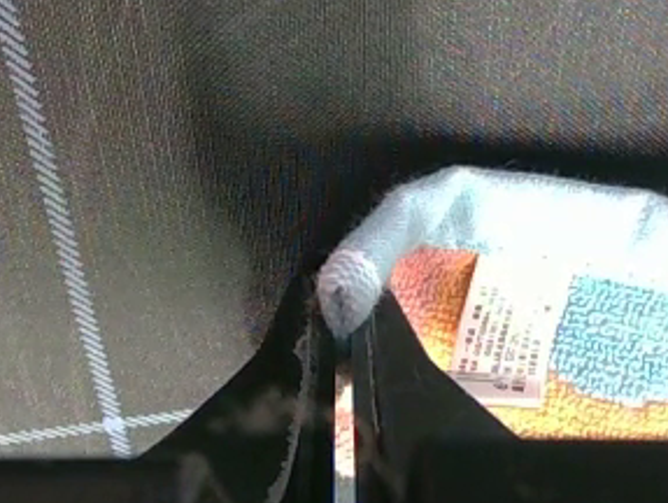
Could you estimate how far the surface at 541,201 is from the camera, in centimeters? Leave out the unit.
14.0
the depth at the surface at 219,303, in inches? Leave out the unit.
6.0
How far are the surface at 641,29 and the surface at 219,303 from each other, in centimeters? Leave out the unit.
7.8
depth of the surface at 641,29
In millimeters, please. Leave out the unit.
128
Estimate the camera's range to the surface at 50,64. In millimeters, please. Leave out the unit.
120
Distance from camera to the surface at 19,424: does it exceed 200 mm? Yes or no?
No.
